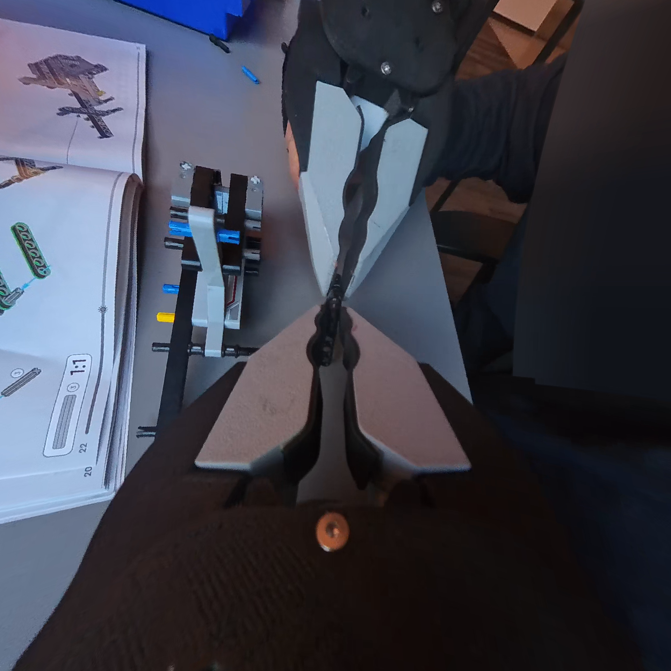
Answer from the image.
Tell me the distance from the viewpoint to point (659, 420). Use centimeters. That's 15.2 centimetres.
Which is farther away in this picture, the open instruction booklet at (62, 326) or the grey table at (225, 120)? The grey table.
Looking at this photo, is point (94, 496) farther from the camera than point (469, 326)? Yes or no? no
